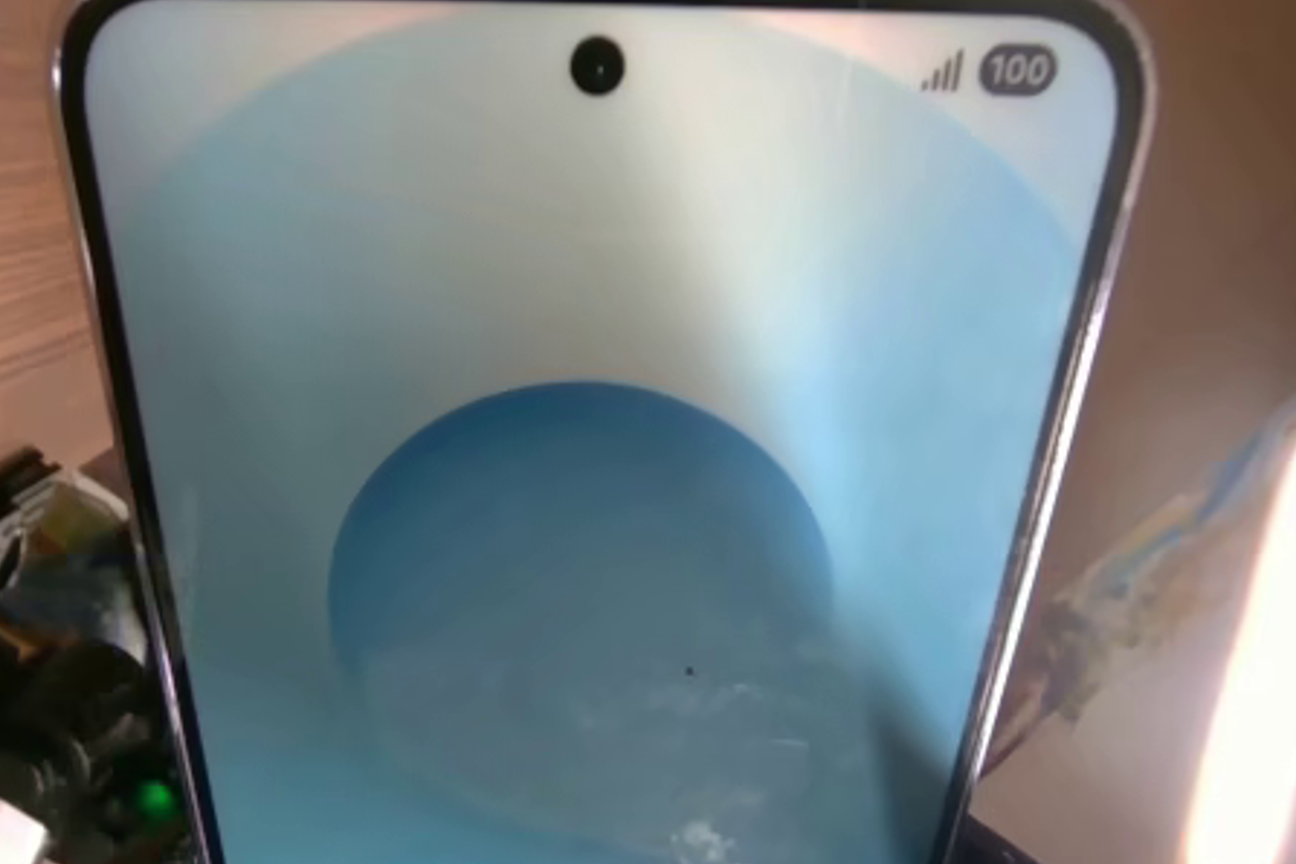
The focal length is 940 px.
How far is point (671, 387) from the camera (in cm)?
7.0
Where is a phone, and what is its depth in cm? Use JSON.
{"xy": [598, 288], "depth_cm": 6.6}
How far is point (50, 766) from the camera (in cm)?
44.5
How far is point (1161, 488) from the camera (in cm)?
88.6
